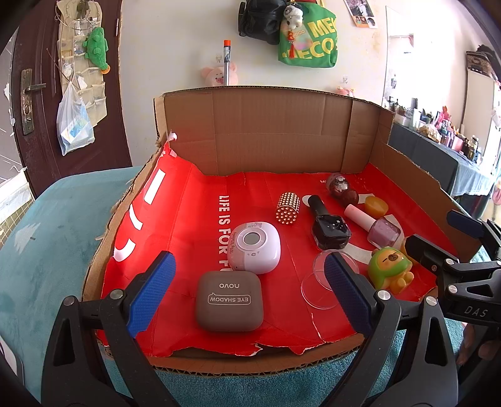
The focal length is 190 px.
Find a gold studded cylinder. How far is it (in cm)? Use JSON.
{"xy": [287, 208], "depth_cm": 20.2}
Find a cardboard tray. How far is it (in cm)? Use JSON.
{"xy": [235, 129], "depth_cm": 26.1}
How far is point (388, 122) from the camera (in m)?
0.243
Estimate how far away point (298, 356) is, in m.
0.084
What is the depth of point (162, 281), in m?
0.090
